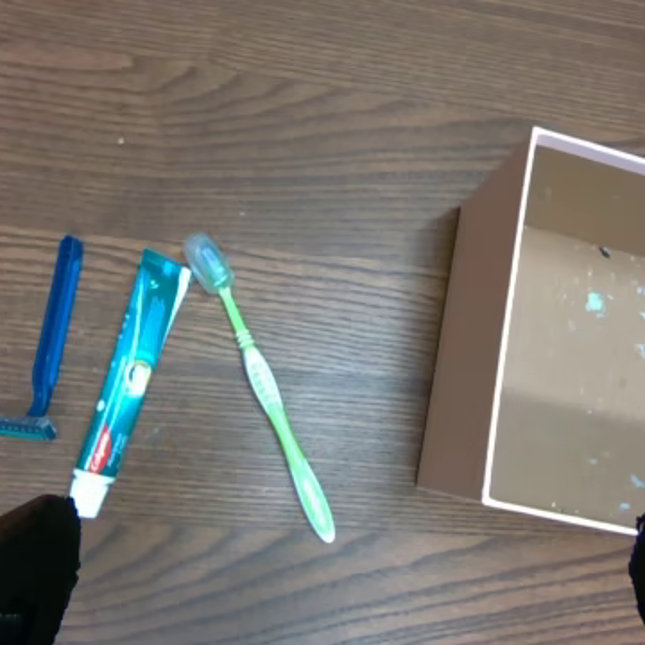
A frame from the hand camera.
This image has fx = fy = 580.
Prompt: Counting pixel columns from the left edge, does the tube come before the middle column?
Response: yes

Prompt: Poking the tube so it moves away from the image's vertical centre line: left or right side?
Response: right

